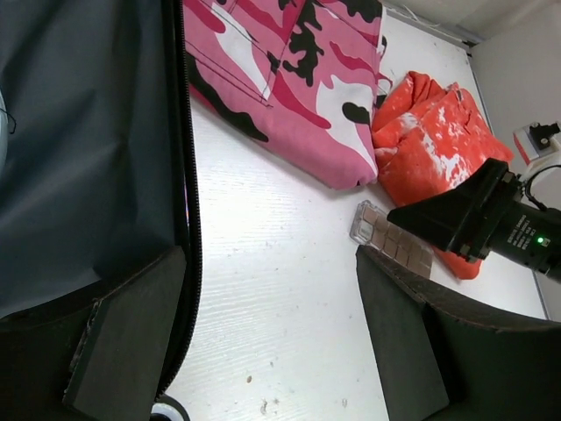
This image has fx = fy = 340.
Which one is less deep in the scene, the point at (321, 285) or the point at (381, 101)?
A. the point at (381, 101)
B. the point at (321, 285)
B.
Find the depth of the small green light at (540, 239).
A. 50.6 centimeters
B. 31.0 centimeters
B.
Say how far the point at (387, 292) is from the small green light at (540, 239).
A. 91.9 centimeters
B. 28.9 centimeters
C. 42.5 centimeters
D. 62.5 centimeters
B.
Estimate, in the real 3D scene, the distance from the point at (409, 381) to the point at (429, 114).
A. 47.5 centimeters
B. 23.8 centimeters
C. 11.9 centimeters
A.
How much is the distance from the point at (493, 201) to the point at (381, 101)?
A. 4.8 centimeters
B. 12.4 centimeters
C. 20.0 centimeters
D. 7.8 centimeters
C.
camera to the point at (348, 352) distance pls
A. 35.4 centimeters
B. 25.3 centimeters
A.
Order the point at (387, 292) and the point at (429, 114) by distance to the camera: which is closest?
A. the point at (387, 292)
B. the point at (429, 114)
A.
